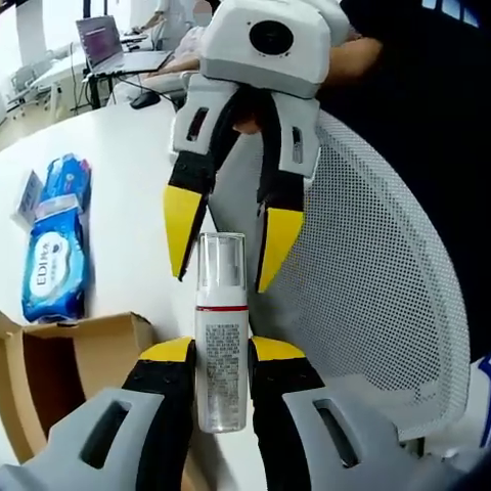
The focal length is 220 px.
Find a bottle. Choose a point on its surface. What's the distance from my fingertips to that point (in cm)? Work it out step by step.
Where the fingertips would meet: at (219, 327), depth ≈ 12.4 cm
Bottle: at (221, 343), depth ≈ 10.1 cm
Forward = object depth − fingertip depth = 10.1 − 12.4 = -2.3 cm
Right of the fingertips ≈ 0.1 cm
Down from the fingertips ≈ -0.1 cm
Distance = √(forward² + right² + down²) = √((-2.3)² + 0.1² + (-0.1)²) = 2.3 cm
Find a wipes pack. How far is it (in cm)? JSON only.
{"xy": [53, 265], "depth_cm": 24.7}
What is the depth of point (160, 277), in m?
0.30
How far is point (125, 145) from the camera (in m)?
0.43
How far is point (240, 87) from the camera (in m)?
0.11
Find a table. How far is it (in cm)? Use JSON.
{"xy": [129, 165], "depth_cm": 39.7}
